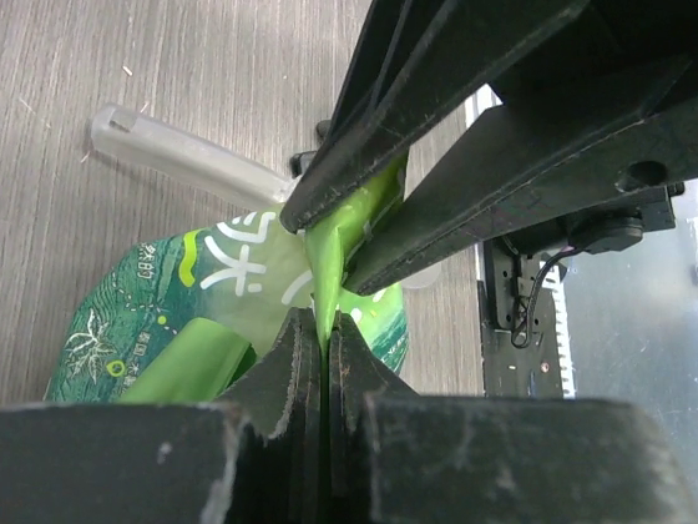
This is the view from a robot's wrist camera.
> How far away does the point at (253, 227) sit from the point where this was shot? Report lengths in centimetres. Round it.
About 19 centimetres.
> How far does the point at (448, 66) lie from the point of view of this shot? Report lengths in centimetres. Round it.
About 10 centimetres.
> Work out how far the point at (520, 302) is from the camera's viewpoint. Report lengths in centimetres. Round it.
It's about 45 centimetres away.
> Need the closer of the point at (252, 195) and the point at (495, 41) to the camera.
The point at (495, 41) is nearer.
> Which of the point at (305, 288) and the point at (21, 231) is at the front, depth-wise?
The point at (305, 288).
